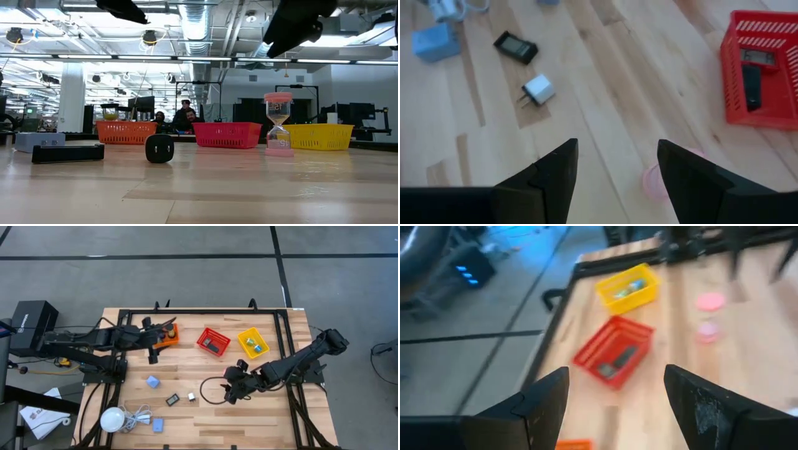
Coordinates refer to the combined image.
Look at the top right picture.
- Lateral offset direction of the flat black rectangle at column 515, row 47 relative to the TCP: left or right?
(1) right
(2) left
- (2) left
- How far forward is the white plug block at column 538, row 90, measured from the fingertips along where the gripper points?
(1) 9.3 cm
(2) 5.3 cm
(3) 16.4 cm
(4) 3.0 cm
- (3) 16.4 cm
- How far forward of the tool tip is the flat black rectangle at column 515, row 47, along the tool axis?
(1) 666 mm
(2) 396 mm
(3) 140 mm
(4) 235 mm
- (4) 235 mm
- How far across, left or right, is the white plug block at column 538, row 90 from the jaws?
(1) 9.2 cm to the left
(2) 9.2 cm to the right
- (1) 9.2 cm to the left
